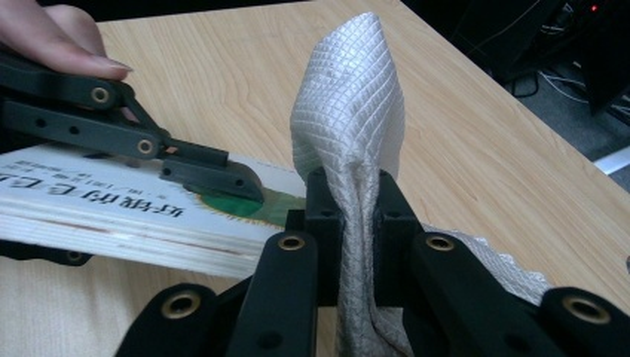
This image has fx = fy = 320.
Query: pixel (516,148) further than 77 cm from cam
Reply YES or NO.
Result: NO
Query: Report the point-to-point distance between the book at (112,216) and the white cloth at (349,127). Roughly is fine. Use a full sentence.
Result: The book at (112,216) and the white cloth at (349,127) are 9 cm apart.
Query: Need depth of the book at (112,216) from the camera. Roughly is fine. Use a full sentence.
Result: The camera is separated from the book at (112,216) by 12 cm.
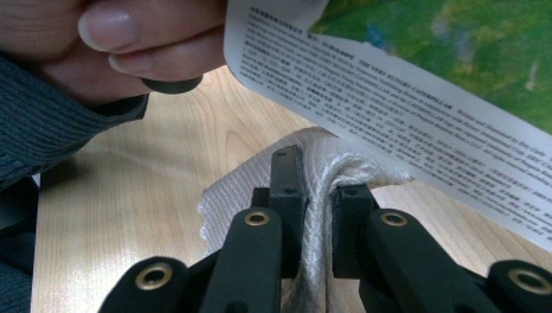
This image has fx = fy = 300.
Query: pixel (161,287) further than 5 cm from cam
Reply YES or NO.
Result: YES
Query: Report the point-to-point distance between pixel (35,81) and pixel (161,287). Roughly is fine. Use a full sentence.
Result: Pixel (35,81) and pixel (161,287) are 6 cm apart.
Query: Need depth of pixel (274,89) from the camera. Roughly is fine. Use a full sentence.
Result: The camera is separated from pixel (274,89) by 7 cm.
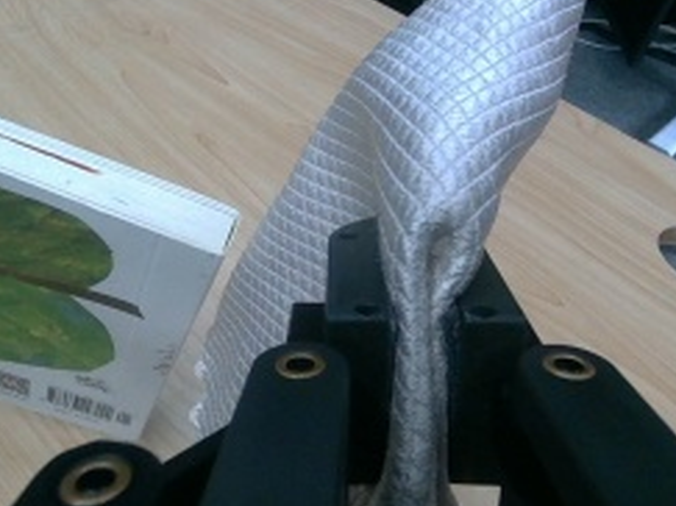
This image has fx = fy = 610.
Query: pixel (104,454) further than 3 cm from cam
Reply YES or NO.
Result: YES
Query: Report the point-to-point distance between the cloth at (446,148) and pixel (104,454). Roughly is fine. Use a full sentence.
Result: The cloth at (446,148) and pixel (104,454) are 6 cm apart.
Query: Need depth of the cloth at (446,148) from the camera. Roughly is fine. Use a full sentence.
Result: The camera is separated from the cloth at (446,148) by 8 cm.
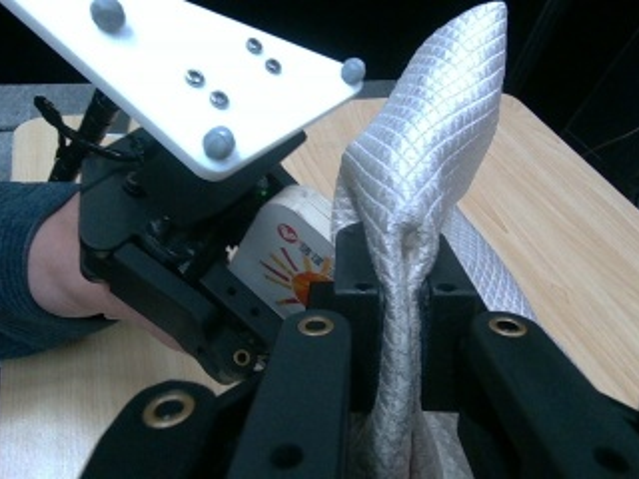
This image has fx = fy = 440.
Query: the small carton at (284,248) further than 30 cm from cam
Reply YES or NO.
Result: NO
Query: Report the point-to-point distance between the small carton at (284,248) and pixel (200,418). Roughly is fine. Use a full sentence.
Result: The small carton at (284,248) and pixel (200,418) are 7 cm apart.
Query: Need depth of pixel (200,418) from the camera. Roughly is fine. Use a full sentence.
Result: The camera is separated from pixel (200,418) by 6 cm.
